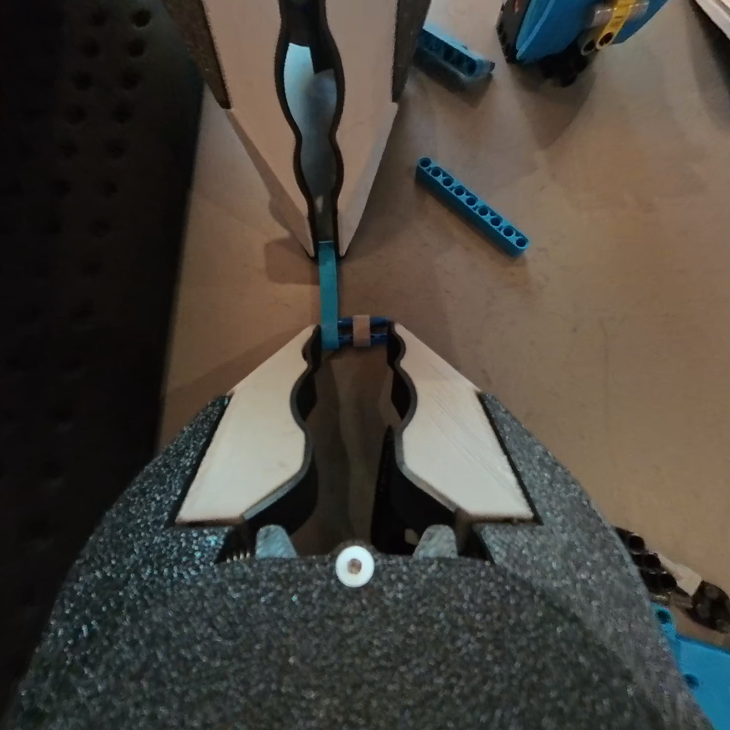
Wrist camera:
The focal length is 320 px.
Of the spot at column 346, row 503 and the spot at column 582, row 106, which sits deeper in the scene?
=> The spot at column 582, row 106
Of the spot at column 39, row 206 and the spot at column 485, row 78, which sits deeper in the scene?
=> The spot at column 485, row 78
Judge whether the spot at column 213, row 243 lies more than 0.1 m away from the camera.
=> Yes
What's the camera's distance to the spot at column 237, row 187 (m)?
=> 0.173 m
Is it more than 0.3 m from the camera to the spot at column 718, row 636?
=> No
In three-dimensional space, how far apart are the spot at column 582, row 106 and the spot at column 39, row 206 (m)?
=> 0.286 m
